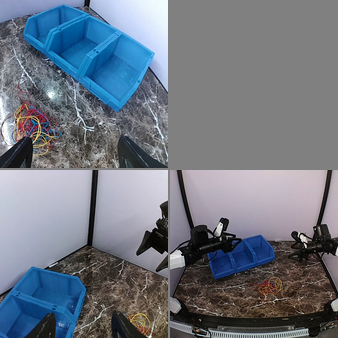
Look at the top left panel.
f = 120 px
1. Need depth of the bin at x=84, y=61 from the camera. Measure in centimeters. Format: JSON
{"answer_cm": 34.4}
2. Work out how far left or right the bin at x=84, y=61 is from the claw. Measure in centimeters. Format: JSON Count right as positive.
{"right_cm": 2.6}
